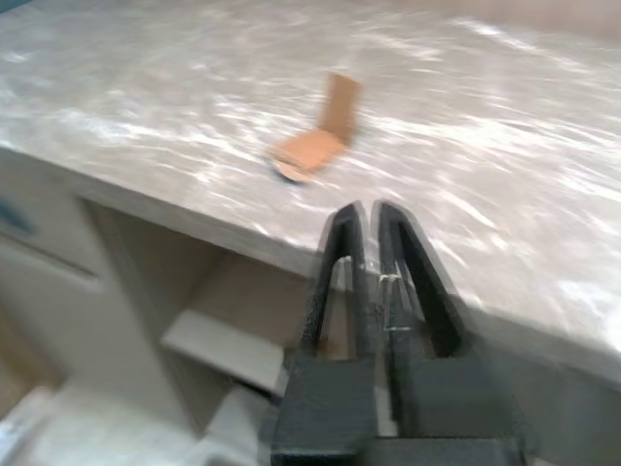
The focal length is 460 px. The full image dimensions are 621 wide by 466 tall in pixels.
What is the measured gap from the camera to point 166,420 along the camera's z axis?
3.632ft

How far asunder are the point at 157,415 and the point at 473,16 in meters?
1.056

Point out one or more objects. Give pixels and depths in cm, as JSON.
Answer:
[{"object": "bent scrap", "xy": [317, 141], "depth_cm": 44.4}]

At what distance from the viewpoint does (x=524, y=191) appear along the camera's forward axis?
39.5cm

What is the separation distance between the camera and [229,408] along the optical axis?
1.097 m

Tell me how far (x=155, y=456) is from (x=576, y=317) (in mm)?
1023

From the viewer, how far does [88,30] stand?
0.630m

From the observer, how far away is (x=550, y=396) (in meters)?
0.511

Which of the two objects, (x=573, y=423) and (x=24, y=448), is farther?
(x=24, y=448)

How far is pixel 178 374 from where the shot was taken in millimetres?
867

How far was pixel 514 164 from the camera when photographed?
421 mm

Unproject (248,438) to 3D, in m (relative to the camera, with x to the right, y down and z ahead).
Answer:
(-0.139, 0.464, 1.054)

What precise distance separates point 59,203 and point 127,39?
230 mm

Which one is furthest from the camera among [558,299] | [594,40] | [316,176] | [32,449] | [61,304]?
[32,449]

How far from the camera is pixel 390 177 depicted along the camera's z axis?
1.348ft

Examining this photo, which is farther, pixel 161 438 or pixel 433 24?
pixel 161 438

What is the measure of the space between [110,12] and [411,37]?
42.8 cm

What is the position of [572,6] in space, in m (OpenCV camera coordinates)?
(0.348, -0.300, 0.596)
